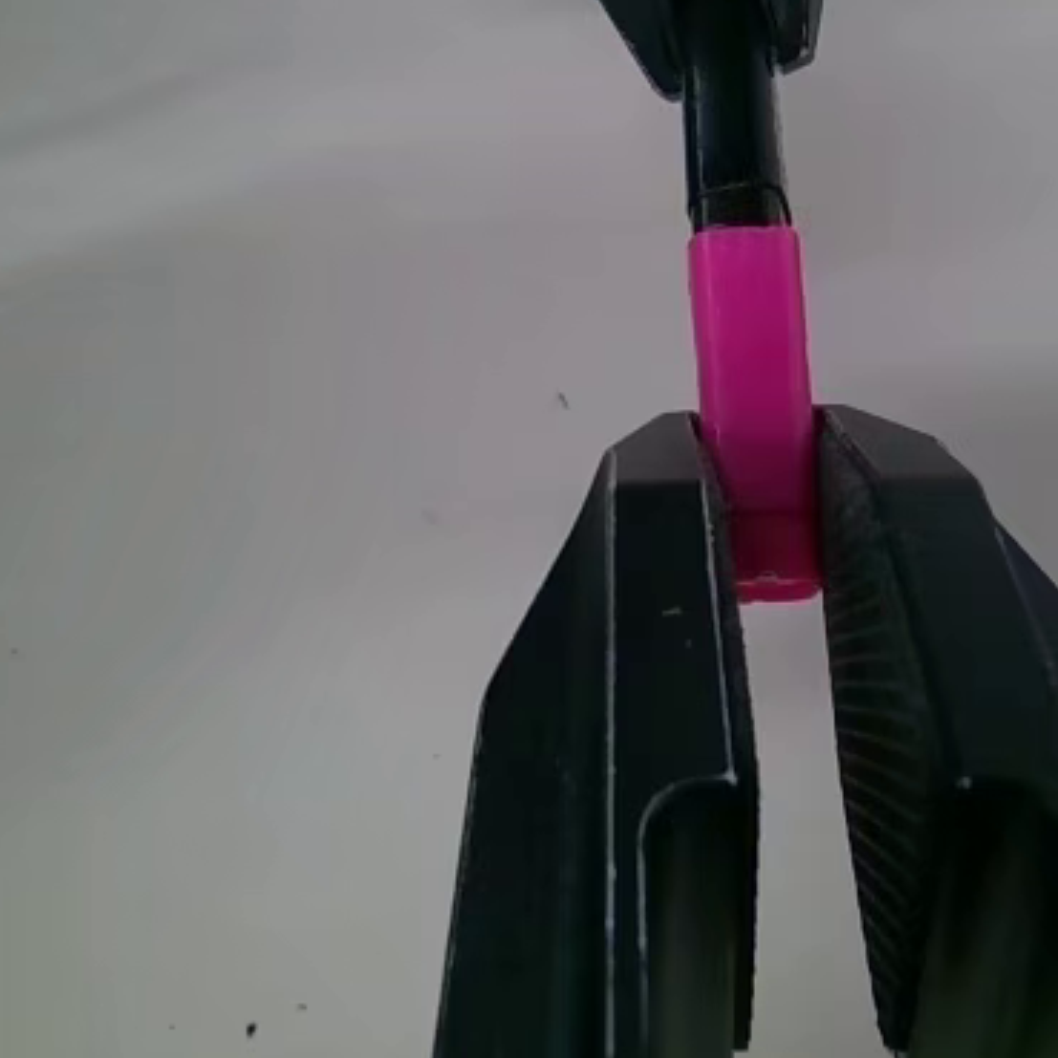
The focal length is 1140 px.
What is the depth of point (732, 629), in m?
0.067
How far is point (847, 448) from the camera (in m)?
0.084
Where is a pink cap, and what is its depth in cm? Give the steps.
Location: (746, 365)
Opposite edges: (742, 226), (770, 601)
Size in the image = sqrt((770 - 742)^2 + (601 - 226)^2) = 376 px
Physical size ≈ 3.2 cm
Depth = focal length * physical size / size in the image = 1140 * 3.2 / 376 = 9.7 cm
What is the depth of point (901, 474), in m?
0.077
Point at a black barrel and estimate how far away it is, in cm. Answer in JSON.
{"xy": [735, 161], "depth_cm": 10.6}
